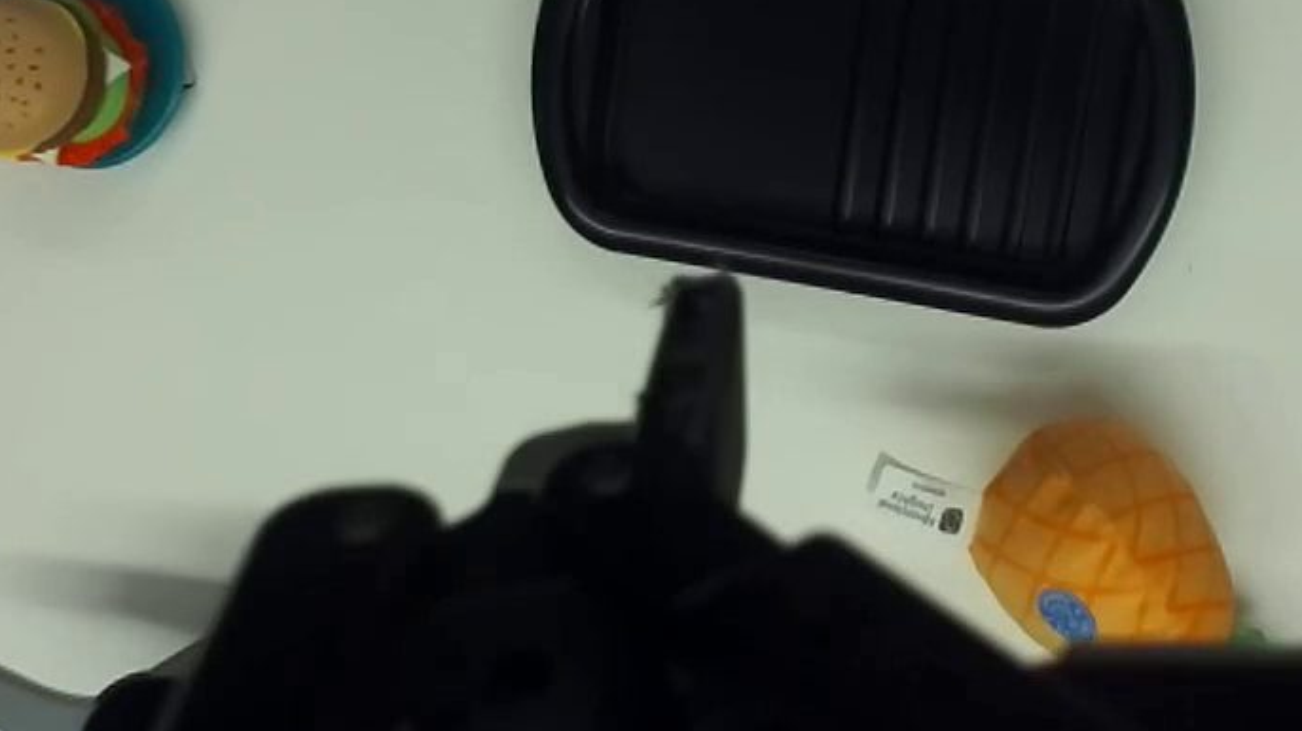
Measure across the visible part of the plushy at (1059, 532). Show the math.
Actual span ≈ 8.6 cm
Endpoints: (970, 537), (1211, 526)
Span in pixels = √((1211 − 970)² + (537 − 526)²) = 241 px
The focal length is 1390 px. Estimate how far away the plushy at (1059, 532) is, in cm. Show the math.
Distance = focal length × actual span ÷ span in pixels = 1390 × 8.6 ÷ 241 = 49.6 cm
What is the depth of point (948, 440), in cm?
57.8
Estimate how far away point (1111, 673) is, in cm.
9.7
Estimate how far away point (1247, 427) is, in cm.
55.6
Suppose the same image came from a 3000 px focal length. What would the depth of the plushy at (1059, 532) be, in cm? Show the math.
Distance = focal length × actual span ÷ span in pixels = 3000 × 8.6 ÷ 241 = 107.1 cm
